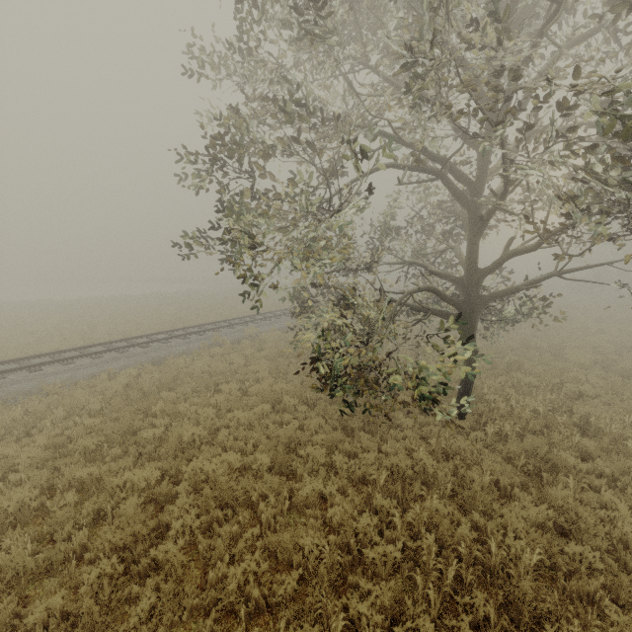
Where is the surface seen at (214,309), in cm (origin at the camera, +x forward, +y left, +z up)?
(2938, 941, 60)

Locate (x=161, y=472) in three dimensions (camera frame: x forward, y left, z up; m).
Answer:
(7.42, 3.63, -3.67)

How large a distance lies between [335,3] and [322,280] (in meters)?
5.15

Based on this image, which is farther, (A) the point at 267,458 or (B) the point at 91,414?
(B) the point at 91,414

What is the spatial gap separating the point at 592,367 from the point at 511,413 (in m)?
7.68

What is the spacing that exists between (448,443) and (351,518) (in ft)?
12.2

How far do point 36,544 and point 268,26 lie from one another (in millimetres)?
10822

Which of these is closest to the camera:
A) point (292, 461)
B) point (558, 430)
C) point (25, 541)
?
point (25, 541)

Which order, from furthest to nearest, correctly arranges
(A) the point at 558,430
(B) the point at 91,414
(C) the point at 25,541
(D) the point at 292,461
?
(B) the point at 91,414, (A) the point at 558,430, (D) the point at 292,461, (C) the point at 25,541

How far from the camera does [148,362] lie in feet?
47.5

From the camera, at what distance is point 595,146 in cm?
484

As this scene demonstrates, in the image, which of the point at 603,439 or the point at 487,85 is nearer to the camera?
the point at 487,85

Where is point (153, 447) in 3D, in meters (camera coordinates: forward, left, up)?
(8.31, 4.27, -3.47)

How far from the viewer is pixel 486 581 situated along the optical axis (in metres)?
5.05

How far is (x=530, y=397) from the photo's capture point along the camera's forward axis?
1102cm

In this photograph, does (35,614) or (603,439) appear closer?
(35,614)

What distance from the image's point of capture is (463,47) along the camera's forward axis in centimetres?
1152

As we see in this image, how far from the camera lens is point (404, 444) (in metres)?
8.30

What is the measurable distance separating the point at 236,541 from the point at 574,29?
1305 cm

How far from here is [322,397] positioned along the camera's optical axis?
11.3 m

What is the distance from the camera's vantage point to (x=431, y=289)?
29.1ft

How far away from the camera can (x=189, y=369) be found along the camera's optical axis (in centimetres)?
1385
